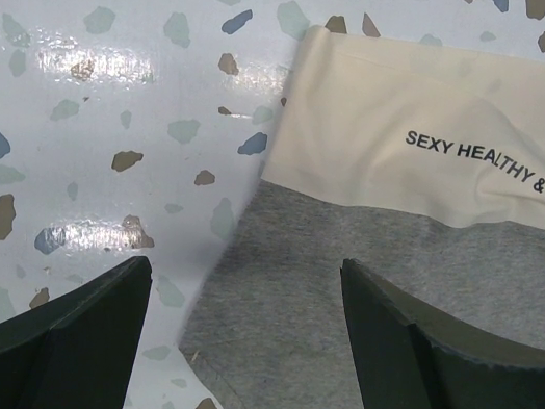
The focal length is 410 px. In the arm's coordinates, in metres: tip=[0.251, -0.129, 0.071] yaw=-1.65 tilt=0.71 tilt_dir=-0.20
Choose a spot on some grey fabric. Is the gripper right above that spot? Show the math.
Grey fabric: at (266, 335)
Where the gripper would land: (237, 233)
Offset right in the picture ≈ 0.016 m
Offset up in the picture ≈ -0.057 m
Picture right, in the arm's axes = (cos(yaw), sin(yaw)) = (cos(-1.65), sin(-1.65)) = (-0.079, -0.997)
Picture up, in the arm's axes = (-sin(yaw), cos(yaw)) = (0.997, -0.079)
Move = offset right * picture right + offset up * picture up = 0.016 * (-0.079, -0.997) + (-0.057) * (0.997, -0.079) = (-0.058, -0.011) m
Target = tip + move = (0.251, -0.129) + (-0.058, -0.011) = (0.193, -0.140) m
Length of the move = sqrt((-0.058)^2 + (-0.011)^2) = 0.059 m
Lined up (within 0.02 m)? 0.059 >= 0.02, so no
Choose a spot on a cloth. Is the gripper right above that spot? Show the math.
Cloth: at (484, 239)
Where the gripper would land: (237, 233)
Offset right in the picture ≈ 0.137 m
Offset up in the picture ≈ -0.006 m
Picture right, in the arm's axes = (cos(yaw), sin(yaw)) = (cos(-1.65), sin(-1.65)) = (-0.079, -0.997)
Picture up, in the arm's axes = (-sin(yaw), cos(yaw)) = (0.997, -0.079)
Move = offset right * picture right + offset up * picture up = 0.137 * (-0.079, -0.997) + (-0.006) * (0.997, -0.079) = (-0.017, -0.136) m
Target = tip + move = (0.251, -0.129) + (-0.017, -0.136) = (0.234, -0.265) m
Length of the move = sqrt((-0.017)^2 + (-0.136)^2) = 0.137 m
Lined up (within 0.02 m)? 0.137 >= 0.02, so no
